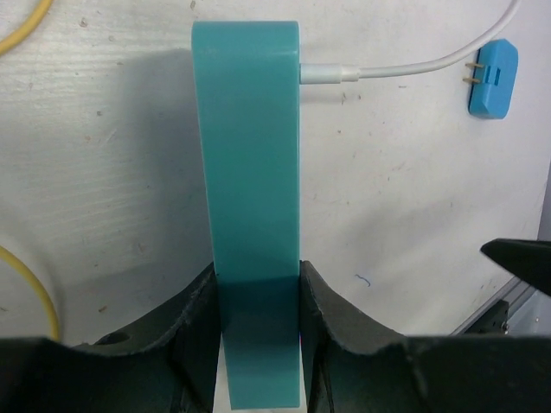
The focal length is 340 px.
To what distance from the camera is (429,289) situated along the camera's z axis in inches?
12.76

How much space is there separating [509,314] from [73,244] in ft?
1.954

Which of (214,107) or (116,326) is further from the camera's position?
(116,326)

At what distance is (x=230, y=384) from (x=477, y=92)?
30.7 cm

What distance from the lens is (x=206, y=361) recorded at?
10.1 centimetres

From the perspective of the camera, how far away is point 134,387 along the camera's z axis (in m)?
0.052

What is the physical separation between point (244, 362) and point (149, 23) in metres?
0.141

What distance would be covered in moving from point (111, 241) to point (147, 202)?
21 mm

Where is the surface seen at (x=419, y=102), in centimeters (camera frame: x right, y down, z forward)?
(11.0, -8.0, 25.4)

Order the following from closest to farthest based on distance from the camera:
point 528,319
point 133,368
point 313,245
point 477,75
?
point 133,368
point 313,245
point 477,75
point 528,319

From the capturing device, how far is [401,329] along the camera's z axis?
30.6cm

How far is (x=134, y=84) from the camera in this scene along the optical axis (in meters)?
0.134

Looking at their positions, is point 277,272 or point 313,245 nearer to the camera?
point 277,272

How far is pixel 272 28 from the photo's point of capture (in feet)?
0.318

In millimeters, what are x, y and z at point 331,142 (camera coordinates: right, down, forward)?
(35, -39, 206)

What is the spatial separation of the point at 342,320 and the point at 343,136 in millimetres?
151

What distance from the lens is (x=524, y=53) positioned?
1.178ft

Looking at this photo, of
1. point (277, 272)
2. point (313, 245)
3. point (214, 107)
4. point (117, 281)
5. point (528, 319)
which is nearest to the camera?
point (214, 107)

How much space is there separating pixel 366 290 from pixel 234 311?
0.160 m

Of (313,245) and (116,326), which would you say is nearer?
(116,326)

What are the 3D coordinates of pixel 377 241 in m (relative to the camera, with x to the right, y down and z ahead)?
(0.078, 0.027, 0.256)

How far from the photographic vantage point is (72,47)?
12.0 cm

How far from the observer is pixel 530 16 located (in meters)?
0.350
